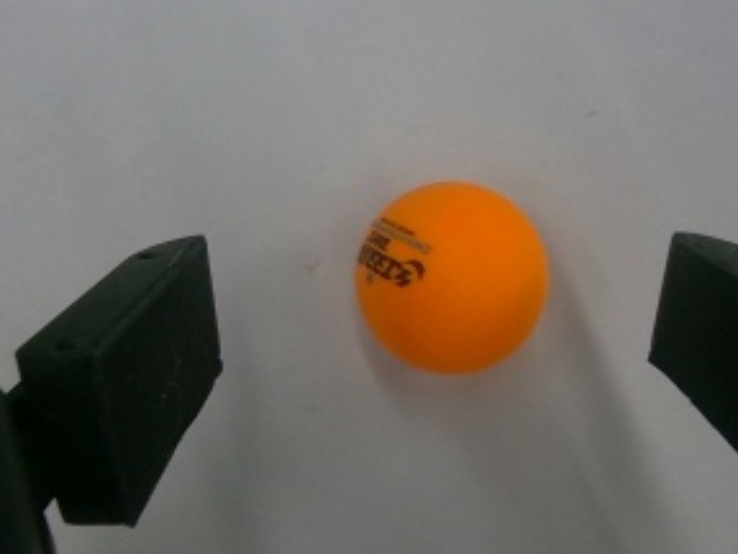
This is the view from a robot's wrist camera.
estimated depth of the ball @ [452, 278]:
10.0 centimetres
measured distance point [531, 396] to the ball @ [452, 278]:
5.0 centimetres
line length point [549, 468] to point [380, 288]:
6.5 centimetres
point [75, 175] to point [75, 424] straight line:
10.4 centimetres
depth margin point [565, 185] over point [380, 288]:
3.3 centimetres
